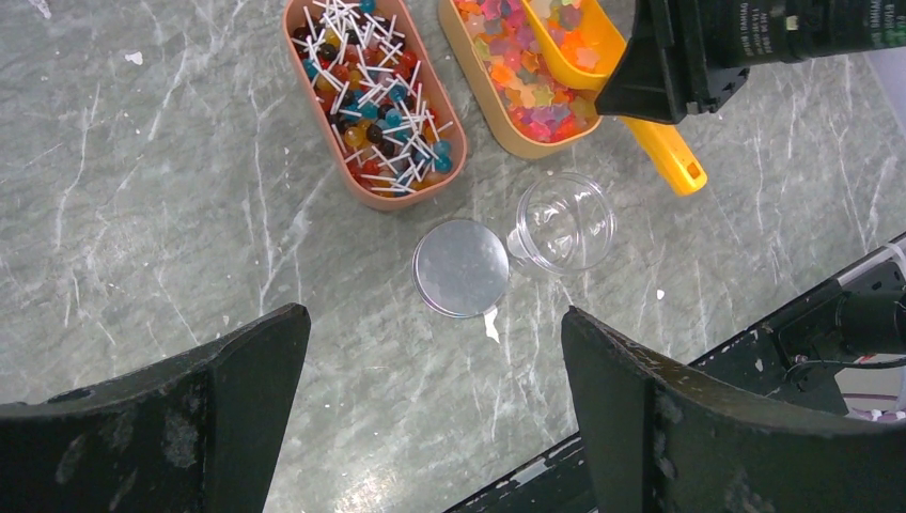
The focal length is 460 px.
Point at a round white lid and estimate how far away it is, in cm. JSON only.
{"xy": [461, 267], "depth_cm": 39.9}
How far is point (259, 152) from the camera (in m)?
0.38
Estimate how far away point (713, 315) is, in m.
0.46
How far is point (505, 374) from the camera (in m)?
0.40
